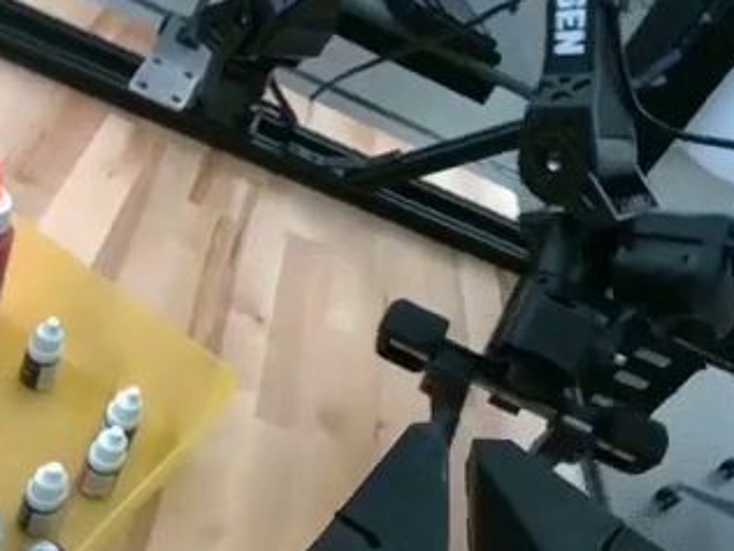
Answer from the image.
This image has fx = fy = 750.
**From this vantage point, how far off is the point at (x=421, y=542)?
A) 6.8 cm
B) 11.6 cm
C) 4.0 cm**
A)

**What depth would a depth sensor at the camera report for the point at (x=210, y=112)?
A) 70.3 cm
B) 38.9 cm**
A)

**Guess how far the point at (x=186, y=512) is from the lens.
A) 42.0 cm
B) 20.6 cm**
A)

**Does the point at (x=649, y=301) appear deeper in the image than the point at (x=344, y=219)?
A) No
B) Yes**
A)

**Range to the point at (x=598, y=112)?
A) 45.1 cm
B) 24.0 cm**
A)

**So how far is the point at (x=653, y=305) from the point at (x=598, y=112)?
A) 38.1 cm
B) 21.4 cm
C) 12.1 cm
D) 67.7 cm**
C)

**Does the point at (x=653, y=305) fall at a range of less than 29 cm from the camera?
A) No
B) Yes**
A)

